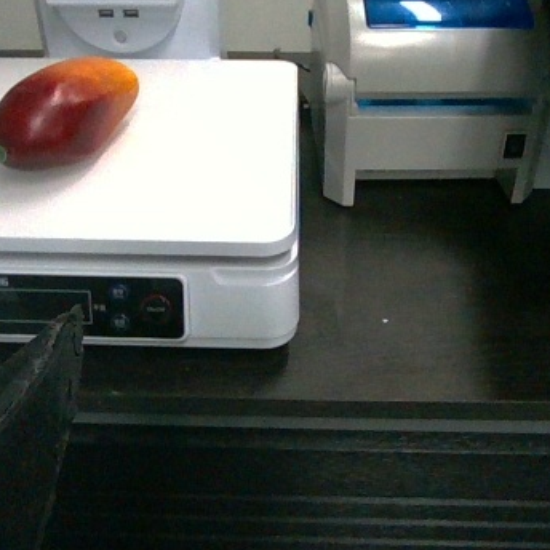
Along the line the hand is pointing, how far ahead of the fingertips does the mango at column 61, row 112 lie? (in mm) 270 millimeters.
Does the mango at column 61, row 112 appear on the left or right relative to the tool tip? Left.
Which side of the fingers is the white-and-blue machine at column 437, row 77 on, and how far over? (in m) 0.103 meters to the right.
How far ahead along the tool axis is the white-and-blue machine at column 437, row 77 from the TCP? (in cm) 38.1 centimeters.
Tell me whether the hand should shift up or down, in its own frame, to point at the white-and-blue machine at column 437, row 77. Down.
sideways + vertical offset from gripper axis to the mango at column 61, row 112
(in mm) 140 millimeters to the left and 83 millimeters down.
